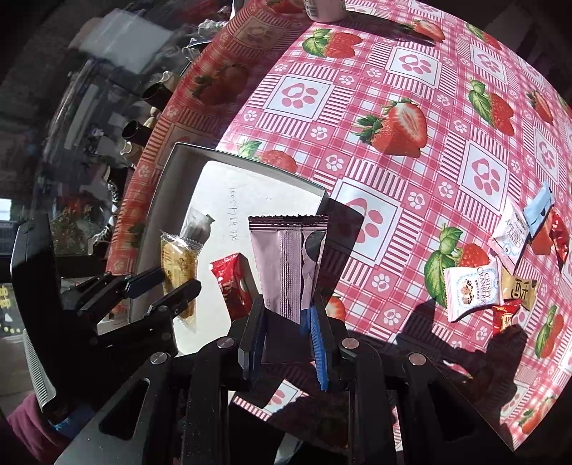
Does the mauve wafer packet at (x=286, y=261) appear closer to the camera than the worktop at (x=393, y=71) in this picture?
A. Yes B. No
A

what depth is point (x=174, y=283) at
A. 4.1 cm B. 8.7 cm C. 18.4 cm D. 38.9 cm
C

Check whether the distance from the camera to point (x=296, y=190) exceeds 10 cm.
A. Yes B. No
A

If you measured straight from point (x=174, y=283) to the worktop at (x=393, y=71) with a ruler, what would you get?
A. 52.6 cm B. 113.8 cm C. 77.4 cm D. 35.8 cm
D

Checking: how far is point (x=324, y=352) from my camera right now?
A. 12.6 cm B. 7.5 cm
B

